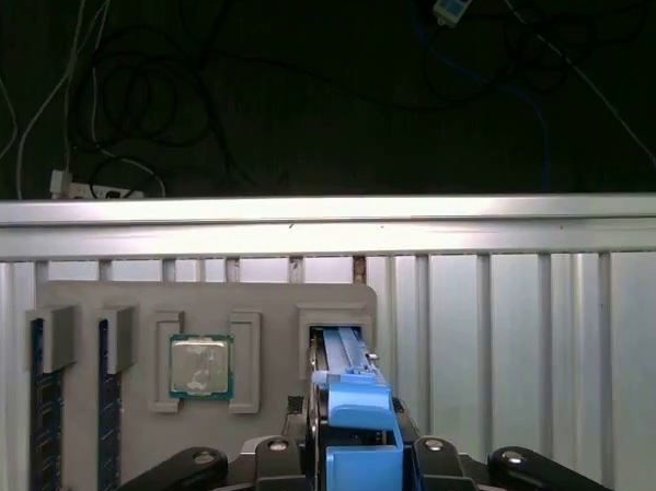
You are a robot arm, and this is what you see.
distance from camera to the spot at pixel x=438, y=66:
1.11 m
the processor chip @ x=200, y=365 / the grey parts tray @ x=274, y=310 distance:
0.05 m
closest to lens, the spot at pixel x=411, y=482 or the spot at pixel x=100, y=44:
the spot at pixel x=411, y=482
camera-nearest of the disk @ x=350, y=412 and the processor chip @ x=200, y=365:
the disk
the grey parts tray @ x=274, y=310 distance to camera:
0.26 m
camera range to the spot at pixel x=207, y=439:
0.26 m
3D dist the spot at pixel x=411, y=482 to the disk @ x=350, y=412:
0.02 m
